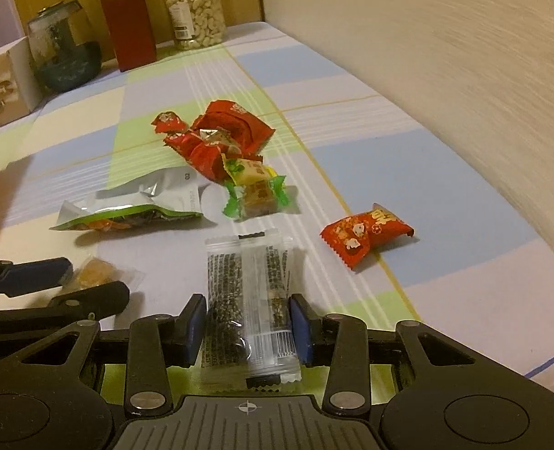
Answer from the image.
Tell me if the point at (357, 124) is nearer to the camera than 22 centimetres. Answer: No
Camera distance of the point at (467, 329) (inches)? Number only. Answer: 6.1
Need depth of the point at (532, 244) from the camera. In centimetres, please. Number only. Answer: 18.5
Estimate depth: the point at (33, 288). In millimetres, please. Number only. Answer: 163
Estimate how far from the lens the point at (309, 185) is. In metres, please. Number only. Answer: 0.248
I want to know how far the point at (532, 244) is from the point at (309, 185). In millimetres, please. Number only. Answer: 171
